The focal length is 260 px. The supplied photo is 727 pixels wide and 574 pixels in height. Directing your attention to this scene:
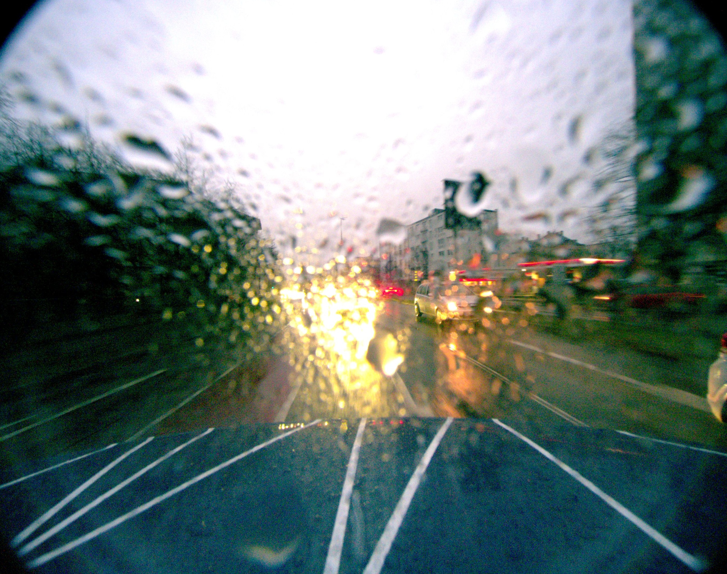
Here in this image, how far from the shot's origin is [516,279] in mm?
11201

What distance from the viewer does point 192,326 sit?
39.6 ft

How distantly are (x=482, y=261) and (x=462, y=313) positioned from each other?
3.23 metres

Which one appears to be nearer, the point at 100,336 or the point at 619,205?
the point at 100,336

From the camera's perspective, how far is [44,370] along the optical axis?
561 centimetres

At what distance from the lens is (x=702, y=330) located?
225 centimetres

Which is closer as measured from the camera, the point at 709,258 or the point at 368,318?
the point at 368,318

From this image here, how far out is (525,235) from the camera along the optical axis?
10704 millimetres

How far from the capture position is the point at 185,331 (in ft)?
34.7

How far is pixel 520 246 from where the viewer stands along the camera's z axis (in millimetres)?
11151

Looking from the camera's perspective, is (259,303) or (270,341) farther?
(259,303)

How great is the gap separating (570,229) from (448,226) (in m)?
4.56

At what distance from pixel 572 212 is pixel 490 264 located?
3.40 m

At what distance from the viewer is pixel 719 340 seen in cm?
207

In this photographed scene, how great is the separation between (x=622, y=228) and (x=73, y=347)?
32.7 m

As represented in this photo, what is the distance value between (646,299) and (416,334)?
47.1 feet

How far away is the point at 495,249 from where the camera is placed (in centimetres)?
1108

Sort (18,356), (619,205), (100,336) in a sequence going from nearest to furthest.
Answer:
(18,356) → (100,336) → (619,205)

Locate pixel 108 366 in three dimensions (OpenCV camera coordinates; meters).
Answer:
(-5.78, 1.73, 5.76)

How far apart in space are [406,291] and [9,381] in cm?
6334

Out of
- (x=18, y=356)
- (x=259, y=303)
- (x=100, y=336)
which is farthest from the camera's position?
(x=259, y=303)

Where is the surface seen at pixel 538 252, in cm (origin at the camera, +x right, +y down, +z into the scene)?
(720, -153, 1056)

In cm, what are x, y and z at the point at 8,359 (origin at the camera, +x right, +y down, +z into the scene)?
(-894, 175, 641)
